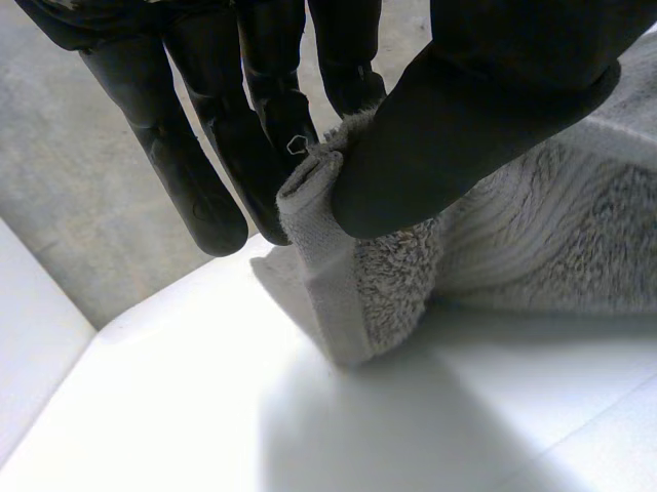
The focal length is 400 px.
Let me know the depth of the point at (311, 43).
589mm
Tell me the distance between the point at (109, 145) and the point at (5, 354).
292mm
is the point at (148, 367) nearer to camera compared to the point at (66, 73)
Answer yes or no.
yes
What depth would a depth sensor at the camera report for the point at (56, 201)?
557mm
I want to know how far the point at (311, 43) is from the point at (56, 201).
426mm
